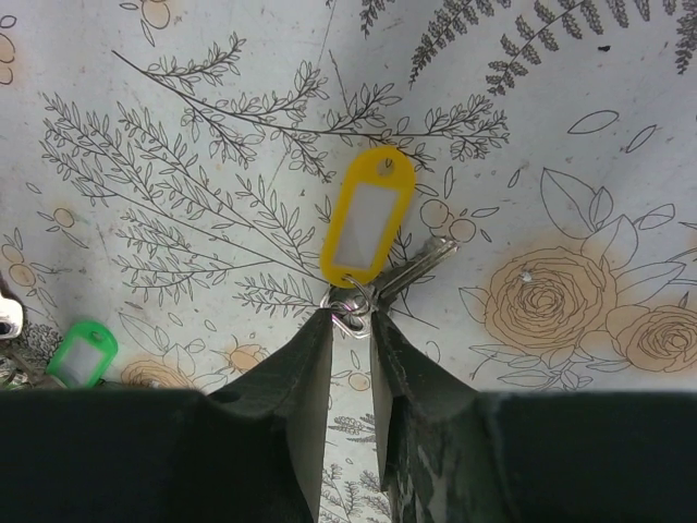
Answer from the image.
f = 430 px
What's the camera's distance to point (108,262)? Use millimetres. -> 168 millimetres.
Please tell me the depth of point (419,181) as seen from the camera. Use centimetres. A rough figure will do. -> 13 centimetres.
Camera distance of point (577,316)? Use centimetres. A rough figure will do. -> 14 centimetres.
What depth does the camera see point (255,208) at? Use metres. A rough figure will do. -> 0.15 metres.
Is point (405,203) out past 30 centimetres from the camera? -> Nope.
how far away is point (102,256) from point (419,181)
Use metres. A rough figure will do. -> 0.13 metres.
